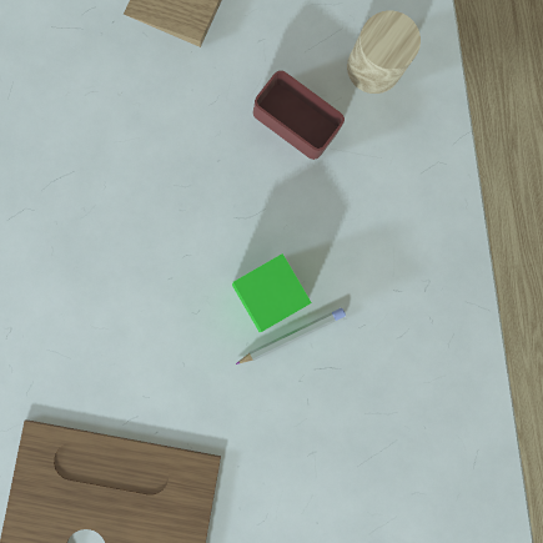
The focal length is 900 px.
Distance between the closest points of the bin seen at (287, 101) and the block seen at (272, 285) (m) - 0.088 m
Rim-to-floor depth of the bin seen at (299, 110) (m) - 0.033 m
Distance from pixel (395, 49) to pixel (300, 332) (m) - 0.235 m
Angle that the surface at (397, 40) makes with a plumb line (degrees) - 90°
